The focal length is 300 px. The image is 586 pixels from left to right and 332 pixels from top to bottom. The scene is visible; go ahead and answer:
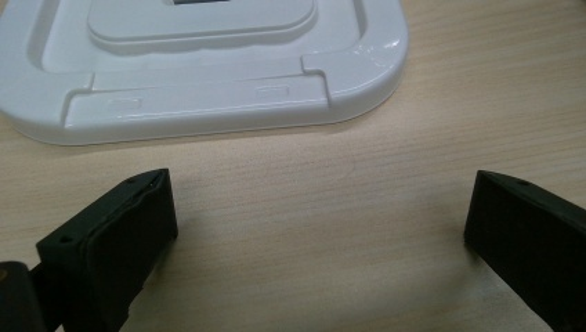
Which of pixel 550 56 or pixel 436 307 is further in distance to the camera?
pixel 550 56

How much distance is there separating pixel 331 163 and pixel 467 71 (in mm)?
77

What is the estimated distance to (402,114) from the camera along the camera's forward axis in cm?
12.1

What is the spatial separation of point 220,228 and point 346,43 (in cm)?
9.2

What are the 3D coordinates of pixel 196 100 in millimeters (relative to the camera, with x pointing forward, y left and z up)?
(112, 36, 25)

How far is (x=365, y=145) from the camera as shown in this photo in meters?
0.115

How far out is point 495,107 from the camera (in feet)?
0.402

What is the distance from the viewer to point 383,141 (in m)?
0.116

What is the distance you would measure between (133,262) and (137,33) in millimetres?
101

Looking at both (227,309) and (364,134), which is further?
(364,134)

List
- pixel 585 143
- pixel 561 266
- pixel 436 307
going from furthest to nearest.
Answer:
pixel 585 143 > pixel 436 307 > pixel 561 266

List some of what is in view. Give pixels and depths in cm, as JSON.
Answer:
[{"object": "white lid", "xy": [201, 62], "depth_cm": 12.6}]

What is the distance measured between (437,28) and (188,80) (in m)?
0.117

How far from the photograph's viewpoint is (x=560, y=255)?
0.199 ft

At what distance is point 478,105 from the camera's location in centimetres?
12.3

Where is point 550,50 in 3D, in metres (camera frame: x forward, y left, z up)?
(0.135, -0.117, 0.053)

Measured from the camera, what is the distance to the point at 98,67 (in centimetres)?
12.5

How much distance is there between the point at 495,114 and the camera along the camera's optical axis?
0.121 m
